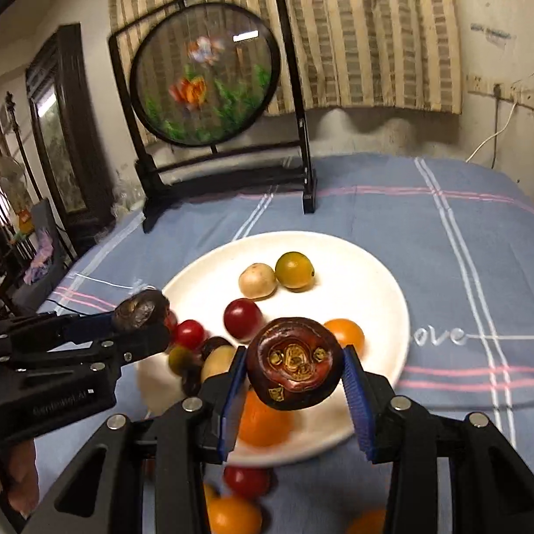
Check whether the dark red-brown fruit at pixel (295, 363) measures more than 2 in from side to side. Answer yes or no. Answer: No
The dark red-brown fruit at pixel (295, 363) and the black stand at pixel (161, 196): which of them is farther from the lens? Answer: black stand
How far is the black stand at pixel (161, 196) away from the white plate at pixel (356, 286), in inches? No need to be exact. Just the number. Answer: 19
